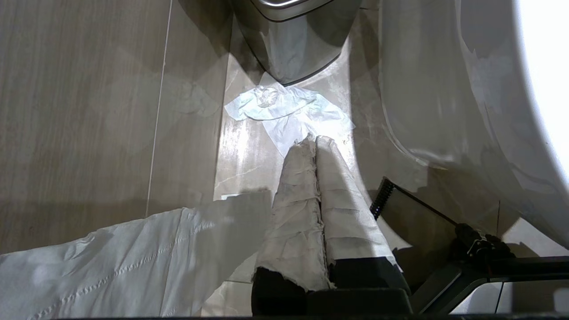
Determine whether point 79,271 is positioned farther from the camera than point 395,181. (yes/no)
no

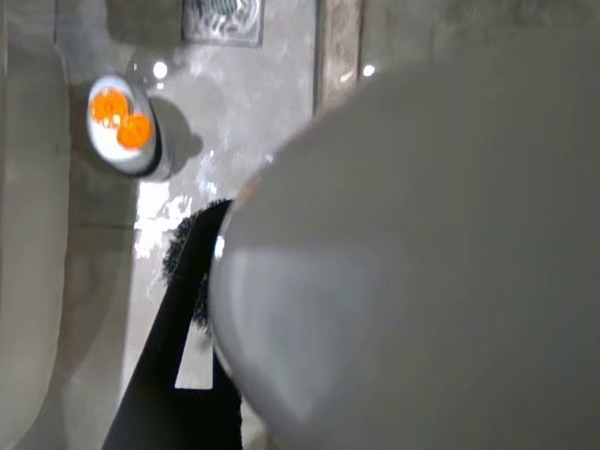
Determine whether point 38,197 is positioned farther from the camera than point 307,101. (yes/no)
no

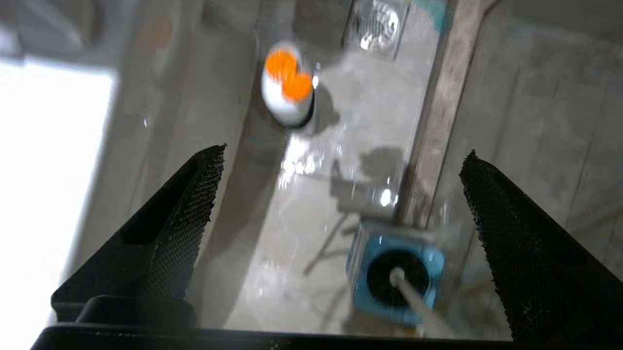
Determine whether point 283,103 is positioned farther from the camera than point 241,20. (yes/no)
no

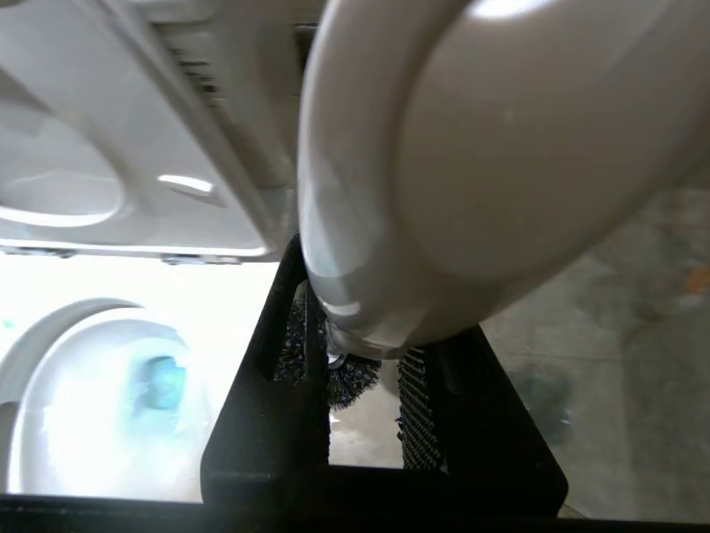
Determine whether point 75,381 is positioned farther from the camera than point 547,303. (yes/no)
no

